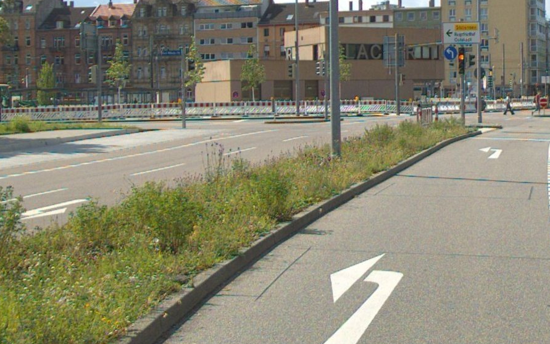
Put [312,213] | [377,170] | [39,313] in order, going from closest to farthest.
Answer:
1. [39,313]
2. [312,213]
3. [377,170]

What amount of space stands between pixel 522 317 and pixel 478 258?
8.56 feet

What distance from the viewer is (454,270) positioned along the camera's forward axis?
893 cm

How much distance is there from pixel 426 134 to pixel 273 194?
793 inches

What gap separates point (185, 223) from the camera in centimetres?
939

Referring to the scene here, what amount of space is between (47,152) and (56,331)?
27102 millimetres

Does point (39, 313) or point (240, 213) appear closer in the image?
point (39, 313)

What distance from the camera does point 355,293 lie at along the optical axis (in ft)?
25.7

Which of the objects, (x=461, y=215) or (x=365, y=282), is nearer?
(x=365, y=282)

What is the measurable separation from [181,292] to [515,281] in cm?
285

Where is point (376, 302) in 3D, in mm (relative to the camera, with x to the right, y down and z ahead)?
(771, 944, 7605)

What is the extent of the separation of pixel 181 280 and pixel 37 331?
8.53 ft

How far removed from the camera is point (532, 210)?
44.6 feet

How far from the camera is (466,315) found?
7.02 meters

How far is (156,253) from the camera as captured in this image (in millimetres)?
8355

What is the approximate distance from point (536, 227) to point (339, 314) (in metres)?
5.38

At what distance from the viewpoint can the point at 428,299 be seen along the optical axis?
25.4 feet

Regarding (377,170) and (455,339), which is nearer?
(455,339)

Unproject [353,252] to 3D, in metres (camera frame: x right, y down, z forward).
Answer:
(0.78, 0.76, 9.92)

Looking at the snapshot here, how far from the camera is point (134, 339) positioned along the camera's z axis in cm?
603

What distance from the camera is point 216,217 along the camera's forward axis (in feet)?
35.7

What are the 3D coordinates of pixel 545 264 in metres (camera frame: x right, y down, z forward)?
(2.54, 0.83, 9.23)

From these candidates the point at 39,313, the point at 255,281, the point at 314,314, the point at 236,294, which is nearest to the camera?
the point at 39,313
